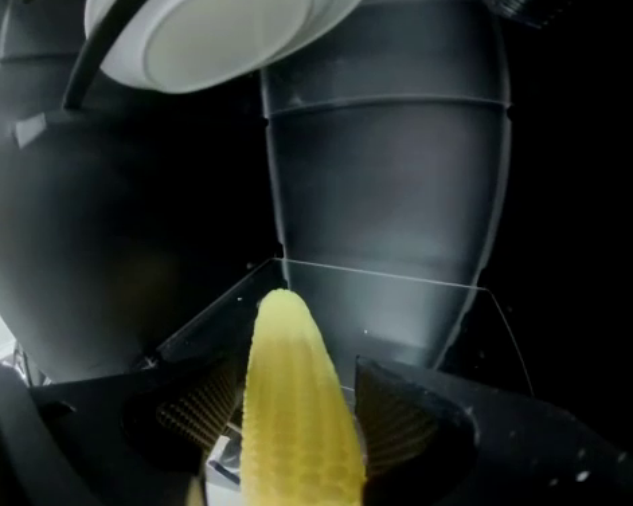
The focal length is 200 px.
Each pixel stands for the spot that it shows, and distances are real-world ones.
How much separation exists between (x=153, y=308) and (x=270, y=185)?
0.209m

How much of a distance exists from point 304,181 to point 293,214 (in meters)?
0.047

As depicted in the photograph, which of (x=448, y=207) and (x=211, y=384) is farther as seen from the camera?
(x=448, y=207)

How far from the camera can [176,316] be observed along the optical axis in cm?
17.2

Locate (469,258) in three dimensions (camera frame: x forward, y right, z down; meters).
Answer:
(0.210, 0.179, 0.005)

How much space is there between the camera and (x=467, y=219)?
0.199 meters

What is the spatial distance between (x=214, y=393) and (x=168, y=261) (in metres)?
0.143

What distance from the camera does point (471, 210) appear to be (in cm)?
19.4

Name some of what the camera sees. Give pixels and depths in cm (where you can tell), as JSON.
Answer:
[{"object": "corn", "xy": [292, 423]}, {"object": "fridge", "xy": [390, 172], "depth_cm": 21.4}, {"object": "white bowl", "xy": [227, 0]}]

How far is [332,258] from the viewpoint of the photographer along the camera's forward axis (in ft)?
0.915

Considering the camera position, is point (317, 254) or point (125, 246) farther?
point (317, 254)

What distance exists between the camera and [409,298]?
25.0 centimetres

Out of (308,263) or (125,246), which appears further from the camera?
(308,263)

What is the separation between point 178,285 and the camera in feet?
0.558

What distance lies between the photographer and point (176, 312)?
171mm

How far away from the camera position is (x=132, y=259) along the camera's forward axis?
126 mm

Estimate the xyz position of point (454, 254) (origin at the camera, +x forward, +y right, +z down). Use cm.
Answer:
(21.5, 16.1, 0.1)

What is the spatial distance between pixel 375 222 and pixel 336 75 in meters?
0.177
